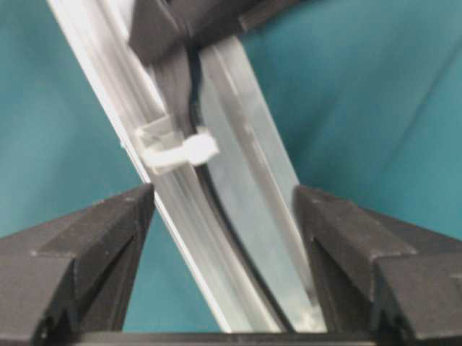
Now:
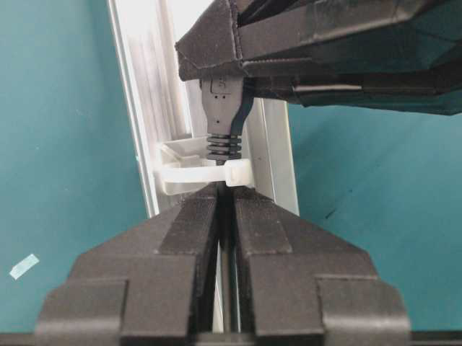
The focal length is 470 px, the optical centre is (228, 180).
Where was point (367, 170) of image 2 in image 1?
out of view
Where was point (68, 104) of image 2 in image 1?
out of view
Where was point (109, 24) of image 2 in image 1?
out of view
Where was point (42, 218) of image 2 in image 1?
out of view
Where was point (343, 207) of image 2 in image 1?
out of view
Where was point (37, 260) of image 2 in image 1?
out of view
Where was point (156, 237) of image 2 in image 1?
on the gripper
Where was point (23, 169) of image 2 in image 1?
out of view
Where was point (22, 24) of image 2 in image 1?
out of view
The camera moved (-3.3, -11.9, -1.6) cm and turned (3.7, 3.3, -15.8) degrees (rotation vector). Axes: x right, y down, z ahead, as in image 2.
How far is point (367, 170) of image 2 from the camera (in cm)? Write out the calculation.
Same point in image 1: out of view, so can't triangulate
Depth ≈ 23.6 cm
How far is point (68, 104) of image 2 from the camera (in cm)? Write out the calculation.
Same point in image 1: out of view, so can't triangulate
Depth ≈ 18.7 cm
